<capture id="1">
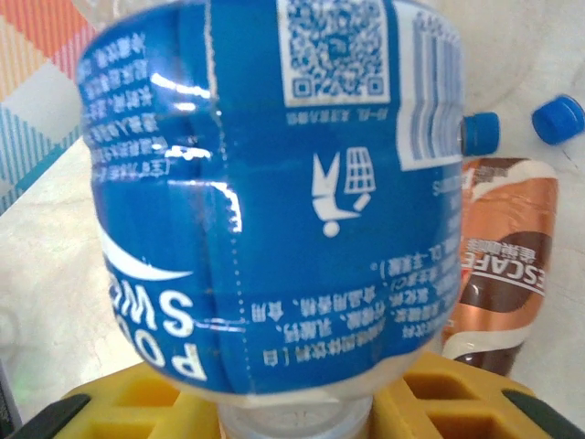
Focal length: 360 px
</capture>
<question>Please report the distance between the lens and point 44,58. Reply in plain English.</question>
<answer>Estimated at 48.5cm.</answer>
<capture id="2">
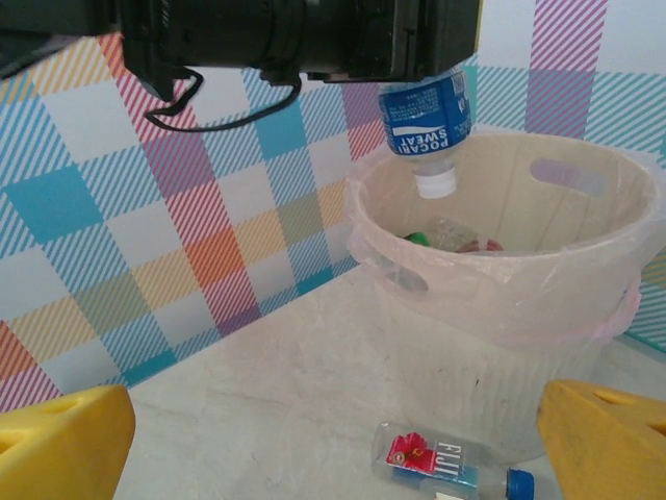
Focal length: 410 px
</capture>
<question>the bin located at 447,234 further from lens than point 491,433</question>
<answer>Yes</answer>
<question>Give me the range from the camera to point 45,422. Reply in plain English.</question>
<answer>Point 45,422 sits about 7.2cm away.</answer>
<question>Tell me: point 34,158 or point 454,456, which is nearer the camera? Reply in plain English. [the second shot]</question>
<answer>Closer: point 454,456</answer>
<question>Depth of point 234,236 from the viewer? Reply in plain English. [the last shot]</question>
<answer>71.3cm or so.</answer>
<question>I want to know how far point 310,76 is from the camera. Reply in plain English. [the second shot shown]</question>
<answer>Looks like 25.5cm.</answer>
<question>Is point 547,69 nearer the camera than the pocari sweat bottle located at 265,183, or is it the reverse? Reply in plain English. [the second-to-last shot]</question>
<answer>That's the pocari sweat bottle located at 265,183.</answer>
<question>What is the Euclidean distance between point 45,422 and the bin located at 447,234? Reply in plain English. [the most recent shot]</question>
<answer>I'd say 51.6cm.</answer>
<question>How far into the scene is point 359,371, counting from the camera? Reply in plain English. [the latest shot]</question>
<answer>I'd estimate 60.0cm.</answer>
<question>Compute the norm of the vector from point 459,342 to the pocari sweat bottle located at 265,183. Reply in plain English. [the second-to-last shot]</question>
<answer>Approximately 19.0cm.</answer>
